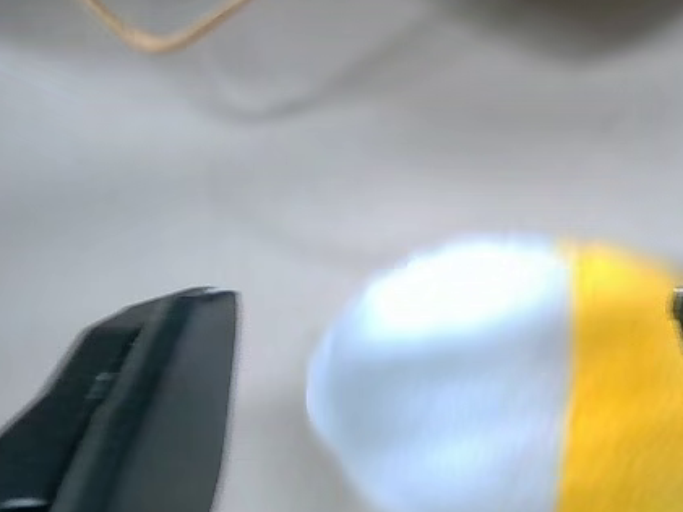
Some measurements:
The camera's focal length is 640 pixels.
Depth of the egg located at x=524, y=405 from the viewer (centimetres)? Around 12.9 cm.
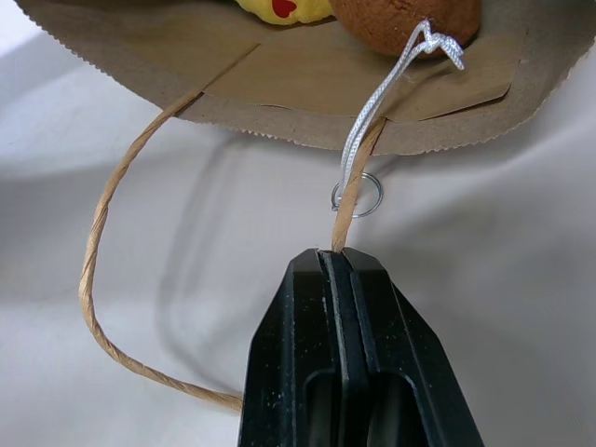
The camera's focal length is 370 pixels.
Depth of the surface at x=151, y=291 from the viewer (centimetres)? Around 13.9 cm.
